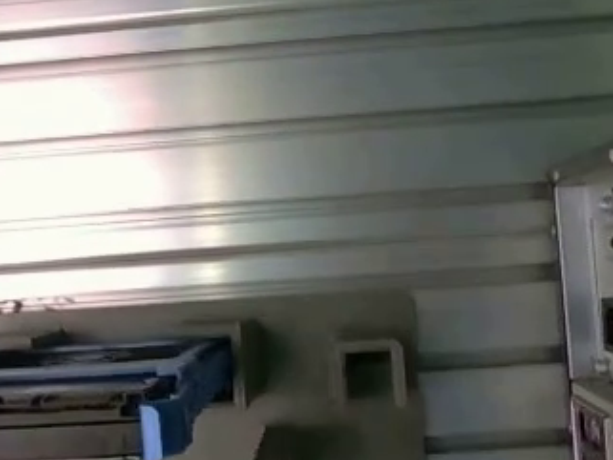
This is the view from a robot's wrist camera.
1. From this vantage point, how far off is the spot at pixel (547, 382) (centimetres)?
about 36.5 cm
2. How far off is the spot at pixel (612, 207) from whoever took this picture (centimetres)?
about 32.7 cm
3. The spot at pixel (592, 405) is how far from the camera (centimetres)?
about 32.7 cm
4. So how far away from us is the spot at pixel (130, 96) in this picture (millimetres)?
about 378 mm
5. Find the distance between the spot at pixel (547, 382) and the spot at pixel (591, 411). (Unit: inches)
about 1.6 in
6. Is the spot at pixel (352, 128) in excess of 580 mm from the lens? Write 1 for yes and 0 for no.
0
